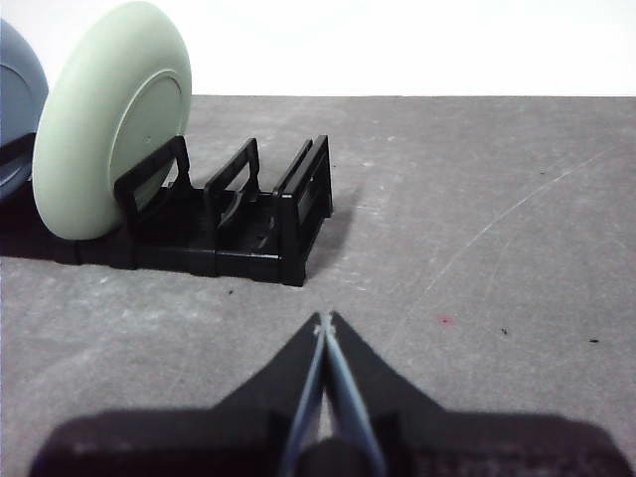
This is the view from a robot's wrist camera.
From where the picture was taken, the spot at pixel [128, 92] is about 30.7 cm away.
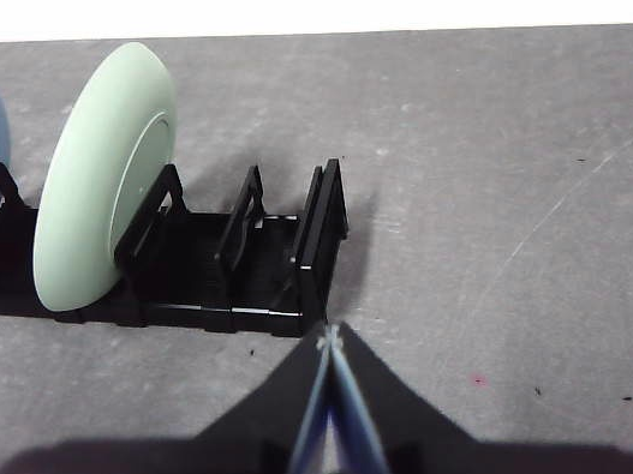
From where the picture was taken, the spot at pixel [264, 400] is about 9.0 cm away.
